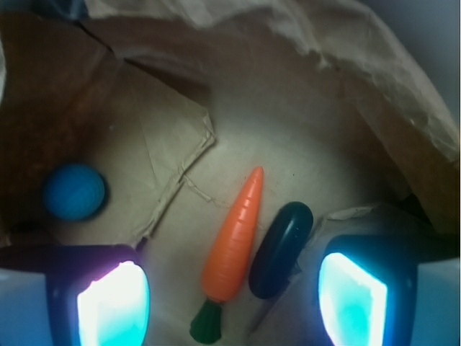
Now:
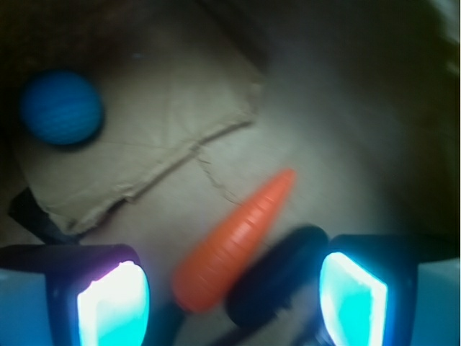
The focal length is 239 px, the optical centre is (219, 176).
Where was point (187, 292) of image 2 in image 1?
[215, 288]
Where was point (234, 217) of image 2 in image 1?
[229, 220]
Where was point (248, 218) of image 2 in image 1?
[238, 217]
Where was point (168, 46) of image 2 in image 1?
[131, 110]
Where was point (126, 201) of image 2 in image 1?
[147, 239]
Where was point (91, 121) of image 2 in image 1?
[99, 192]
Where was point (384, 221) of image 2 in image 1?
[351, 176]
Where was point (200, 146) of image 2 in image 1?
[184, 176]
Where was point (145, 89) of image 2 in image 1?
[127, 150]
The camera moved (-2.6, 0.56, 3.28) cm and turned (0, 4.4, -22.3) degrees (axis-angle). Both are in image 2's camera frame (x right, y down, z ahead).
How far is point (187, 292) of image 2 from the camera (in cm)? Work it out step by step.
Match in image 1: (215, 288)
Lens distortion: small
With the camera's turn undone = (215, 288) rotated by (0, -4.4, 22.3) degrees = (154, 276)
Disparity in x = 154 - 187 = -33 px
Pixels from centre = 154 - 219 = -65 px
Depth = (focal length * move right - pixels from centre * move ahead) / disparity = (239 * (-2.6) - (-65) * 3.28) / (-33) = (-621.4 - (-213.2)) / (-33) = -408.2 / (-33) = 12.4 cm
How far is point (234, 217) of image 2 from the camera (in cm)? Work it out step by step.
Match in image 1: (229, 220)
Lens distortion: small
With the camera's turn undone = (229, 220) rotated by (0, -4.4, 22.3) degrees = (194, 217)
Disparity in x = 194 - 234 = -40 px
Pixels from centre = 194 - 219 = -25 px
Depth = (focal length * move right - pixels from centre * move ahead) / disparity = (239 * (-2.6) - (-25) * 3.28) / (-40) = (-621.4 - (-82)) / (-40) = -539.4 / (-40) = 13.5 cm
